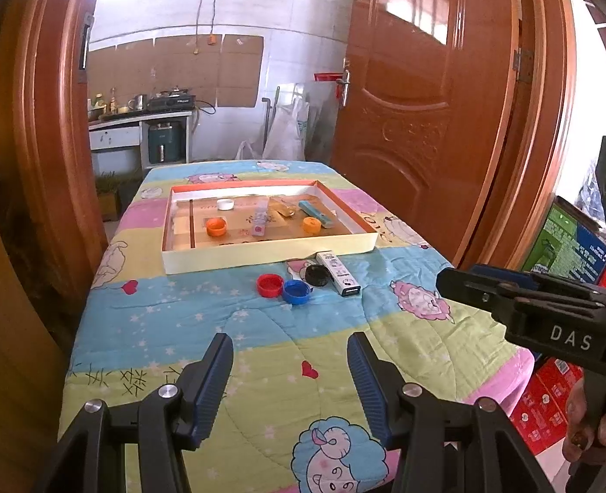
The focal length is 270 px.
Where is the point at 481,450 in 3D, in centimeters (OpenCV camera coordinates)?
(4.9, 5.3, 4.3)

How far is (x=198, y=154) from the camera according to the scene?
1.978 metres

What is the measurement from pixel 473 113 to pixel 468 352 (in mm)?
610

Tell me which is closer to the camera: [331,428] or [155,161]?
[331,428]

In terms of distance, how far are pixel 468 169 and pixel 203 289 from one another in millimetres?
684

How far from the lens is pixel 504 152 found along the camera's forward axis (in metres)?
0.507

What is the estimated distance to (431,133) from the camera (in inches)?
27.22

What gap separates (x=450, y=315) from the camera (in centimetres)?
29.8

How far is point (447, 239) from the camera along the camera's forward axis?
0.696 metres

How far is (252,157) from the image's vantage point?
145.2 centimetres

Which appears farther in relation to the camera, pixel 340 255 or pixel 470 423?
pixel 340 255

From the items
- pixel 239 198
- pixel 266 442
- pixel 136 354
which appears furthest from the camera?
pixel 239 198

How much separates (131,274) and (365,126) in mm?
1001

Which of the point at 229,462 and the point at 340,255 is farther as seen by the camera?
the point at 340,255

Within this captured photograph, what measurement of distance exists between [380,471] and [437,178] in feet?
2.478

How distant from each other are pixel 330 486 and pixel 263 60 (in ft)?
7.938

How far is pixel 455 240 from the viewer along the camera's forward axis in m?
0.667

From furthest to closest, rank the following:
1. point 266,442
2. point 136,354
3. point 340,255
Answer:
1. point 340,255
2. point 136,354
3. point 266,442

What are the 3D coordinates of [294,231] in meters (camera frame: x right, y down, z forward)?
(-0.013, -0.022, 0.413)

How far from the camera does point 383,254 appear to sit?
1.311 ft

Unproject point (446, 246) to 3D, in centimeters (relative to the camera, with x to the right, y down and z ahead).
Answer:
(41.8, -0.6, 70.0)

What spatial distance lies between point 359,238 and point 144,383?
318 millimetres

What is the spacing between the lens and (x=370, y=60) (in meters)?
0.868
